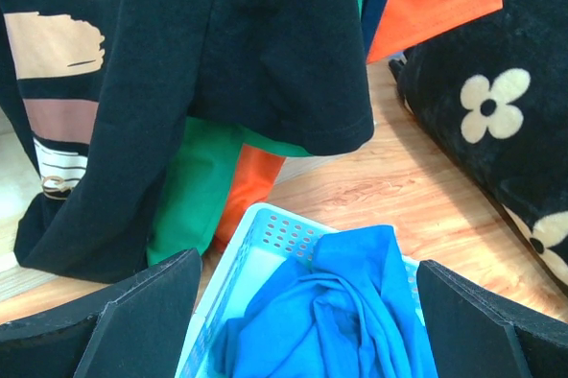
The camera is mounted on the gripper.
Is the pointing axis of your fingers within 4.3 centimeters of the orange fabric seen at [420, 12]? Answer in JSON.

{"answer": false}

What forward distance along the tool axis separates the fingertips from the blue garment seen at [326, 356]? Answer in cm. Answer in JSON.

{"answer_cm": 4.1}

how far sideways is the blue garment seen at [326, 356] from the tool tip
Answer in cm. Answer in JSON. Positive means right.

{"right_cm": 1.5}

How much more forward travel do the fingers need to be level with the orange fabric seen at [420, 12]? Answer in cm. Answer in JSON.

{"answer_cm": 23.1}

